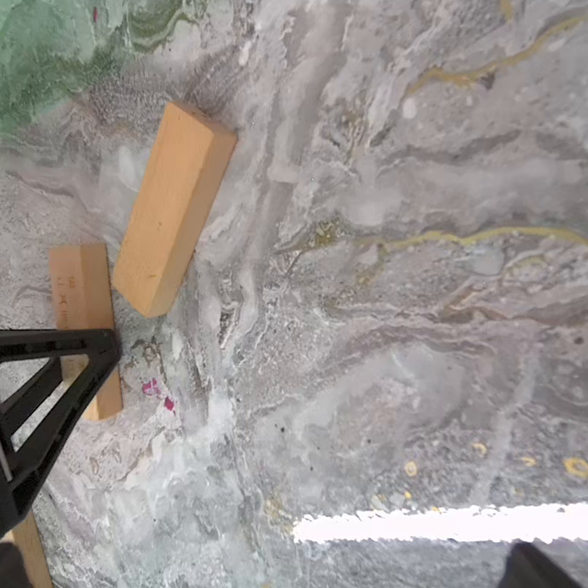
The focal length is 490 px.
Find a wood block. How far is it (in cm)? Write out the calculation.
Pixel: (195, 144)
Opposite edges: (138, 311), (203, 116)
Span in pixels = sqrt((203 - 138)^2 + (311 - 116)^2) = 206 px
Real span: about 7.5 cm
Distance = focal length * real span / span in pixels = 490 * 7.5 / 206 = 17.8 cm
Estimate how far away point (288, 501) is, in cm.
18.6
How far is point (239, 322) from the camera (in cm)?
18.8
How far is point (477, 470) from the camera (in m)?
0.145
